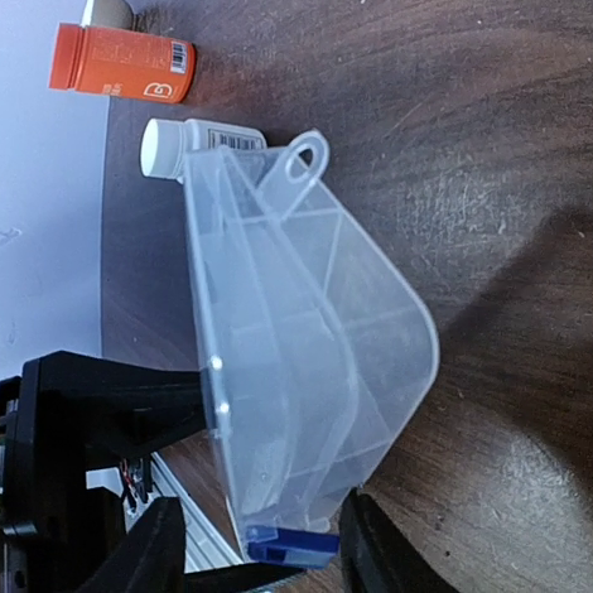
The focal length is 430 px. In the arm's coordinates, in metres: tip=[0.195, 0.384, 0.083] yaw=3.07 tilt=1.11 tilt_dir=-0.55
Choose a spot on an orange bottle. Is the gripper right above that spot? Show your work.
Orange bottle: at (110, 62)
Where the gripper would land: (444, 450)
Offset right in the picture: about -0.194 m
Offset up in the picture: about 0.219 m
Picture right, in the arm's axes = (cos(yaw), sin(yaw)) = (cos(3.07), sin(3.07)) = (-0.997, 0.072)
Picture up, in the arm's axes = (-sin(yaw), cos(yaw)) = (-0.072, -0.997)
Move = offset right * picture right + offset up * picture up = -0.194 * (-0.997, 0.072) + 0.219 * (-0.072, -0.997) = (0.178, -0.232) m
Target = tip + move = (0.195, 0.384) + (0.178, -0.232) = (0.373, 0.152) m
Distance to move = sqrt(0.178^2 + (-0.232)^2) = 0.292 m
Lined up (within 0.02 m)? 0.292 >= 0.02, so no
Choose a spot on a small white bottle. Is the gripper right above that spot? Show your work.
Small white bottle: at (168, 139)
Where the gripper would land: (444, 450)
Offset right in the picture: about -0.100 m
Offset up in the picture: about 0.125 m
Picture right, in the arm's axes = (cos(yaw), sin(yaw)) = (cos(3.07), sin(3.07)) = (-0.997, 0.072)
Picture up, in the arm's axes = (-sin(yaw), cos(yaw)) = (-0.072, -0.997)
Move = offset right * picture right + offset up * picture up = -0.100 * (-0.997, 0.072) + 0.125 * (-0.072, -0.997) = (0.091, -0.132) m
Target = tip + move = (0.195, 0.384) + (0.091, -0.132) = (0.286, 0.252) m
Distance to move = sqrt(0.091^2 + (-0.132)^2) = 0.160 m
Lined up (within 0.02 m)? 0.160 >= 0.02, so no
